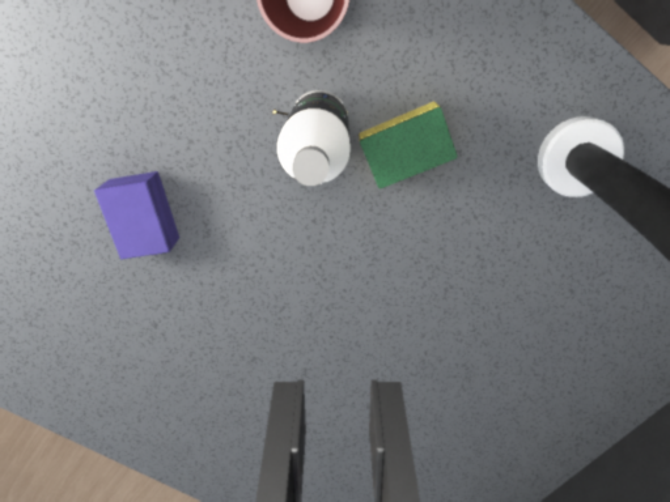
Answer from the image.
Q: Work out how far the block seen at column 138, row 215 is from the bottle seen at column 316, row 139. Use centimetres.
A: About 26.9 centimetres.
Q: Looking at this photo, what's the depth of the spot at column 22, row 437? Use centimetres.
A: About 193.6 centimetres.
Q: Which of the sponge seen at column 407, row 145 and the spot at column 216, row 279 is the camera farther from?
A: The spot at column 216, row 279.
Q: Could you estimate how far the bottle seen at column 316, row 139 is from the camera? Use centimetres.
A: About 42.9 centimetres.
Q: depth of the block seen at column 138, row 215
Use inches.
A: About 23.2 inches.
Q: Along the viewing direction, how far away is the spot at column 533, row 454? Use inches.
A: About 31.6 inches.
